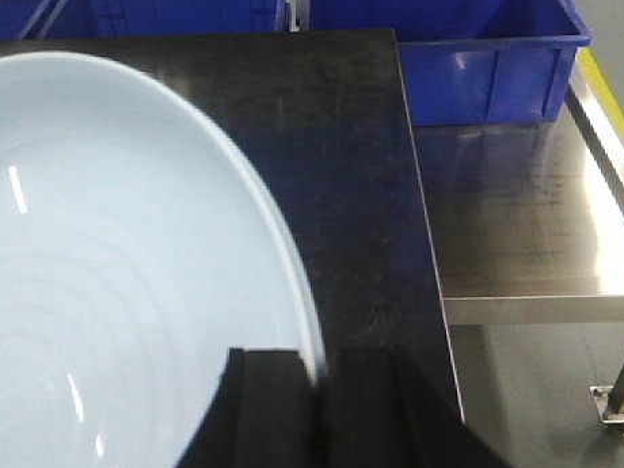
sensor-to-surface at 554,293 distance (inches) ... 37.3
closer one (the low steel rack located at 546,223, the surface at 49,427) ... surface at 49,427
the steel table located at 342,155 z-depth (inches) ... 19.5
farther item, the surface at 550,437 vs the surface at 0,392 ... surface at 550,437
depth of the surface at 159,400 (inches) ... 6.1
